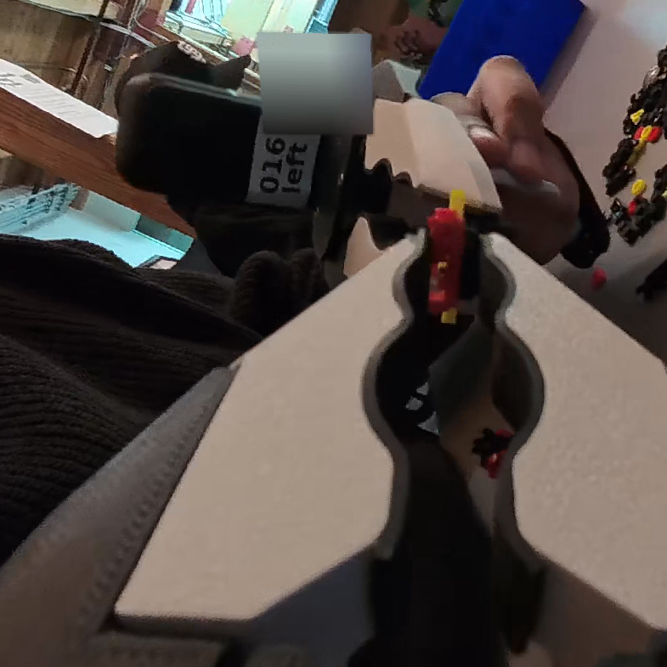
Measured from the camera, the farther of point (210, 317) and point (483, 31) is point (483, 31).
The range from the camera to point (76, 305) is 42 cm.
In this image, the depth of point (540, 370) is roughly 9 cm.
In this image, the depth of point (456, 144) is roughly 19 cm.
